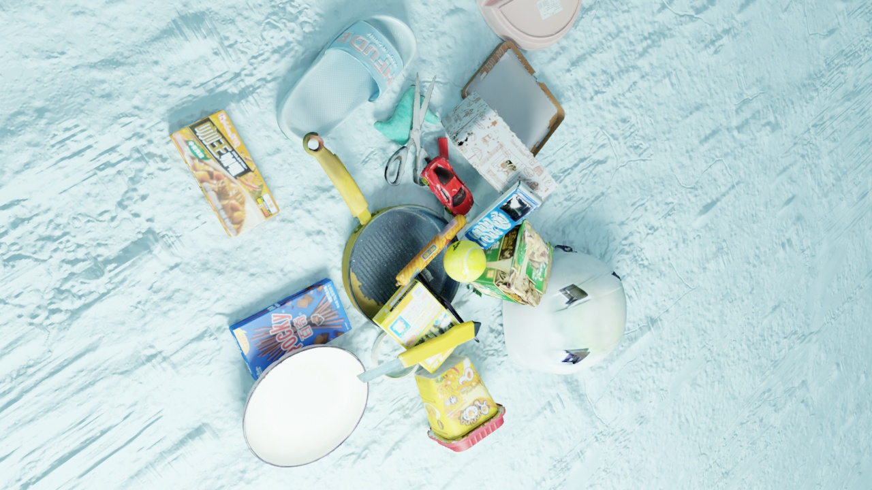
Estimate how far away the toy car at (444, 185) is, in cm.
98.0
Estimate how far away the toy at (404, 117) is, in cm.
95.1
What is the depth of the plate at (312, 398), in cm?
89.7
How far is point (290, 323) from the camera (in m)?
0.88
